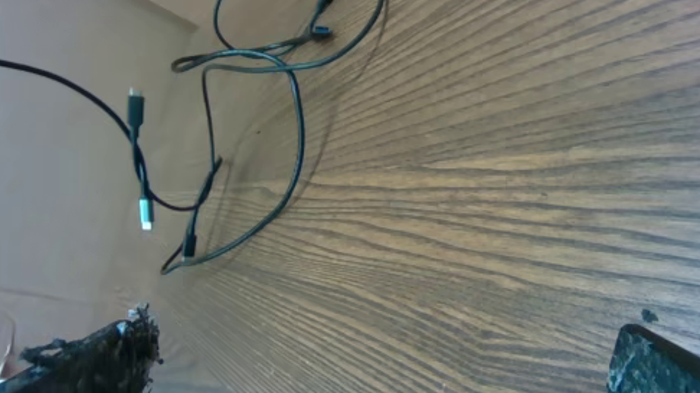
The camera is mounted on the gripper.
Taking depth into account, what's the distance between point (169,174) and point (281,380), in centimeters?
They're about 55.3 centimeters apart.
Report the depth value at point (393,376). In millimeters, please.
217 millimeters.
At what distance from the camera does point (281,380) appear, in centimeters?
Looks like 29.9 centimeters.
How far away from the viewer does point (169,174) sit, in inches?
30.4 inches or so.
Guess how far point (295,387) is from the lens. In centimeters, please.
Roughly 28.3 centimeters from the viewpoint.
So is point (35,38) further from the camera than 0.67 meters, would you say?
yes
